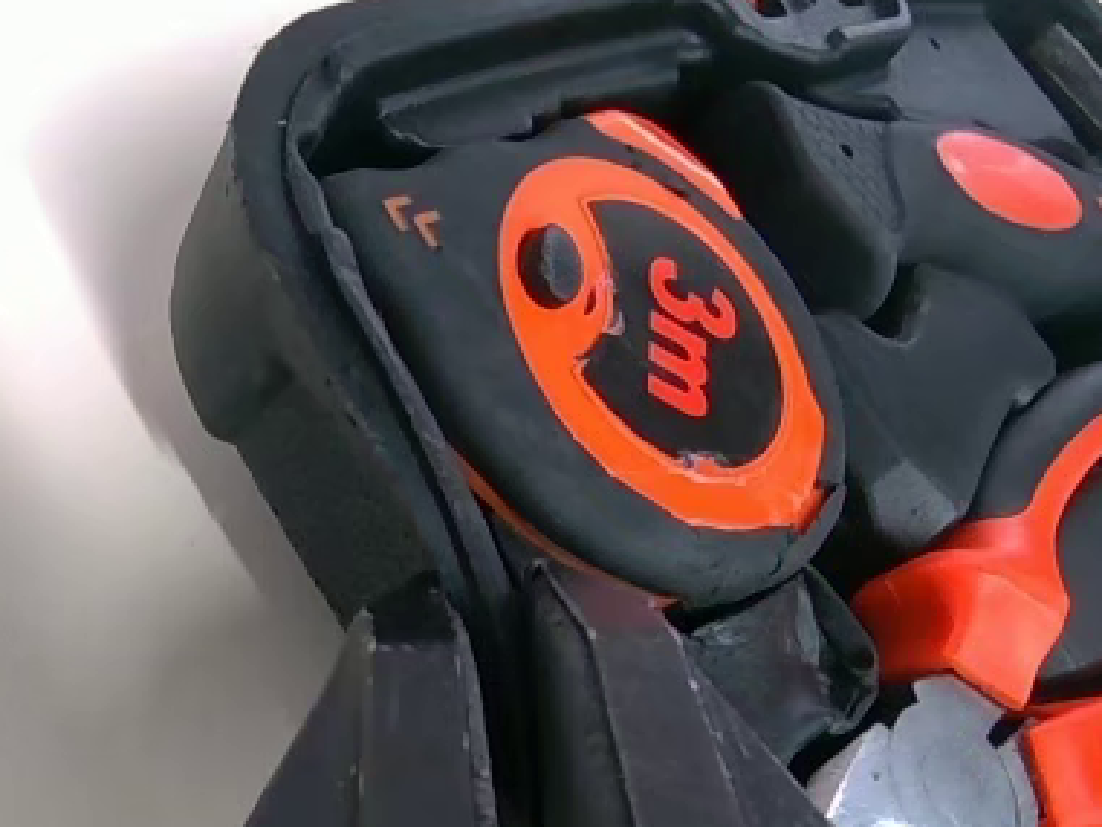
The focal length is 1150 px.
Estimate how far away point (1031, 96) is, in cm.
18.3
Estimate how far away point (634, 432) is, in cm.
10.8
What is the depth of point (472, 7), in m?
0.122
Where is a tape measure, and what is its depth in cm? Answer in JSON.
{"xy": [614, 357], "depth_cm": 11.0}
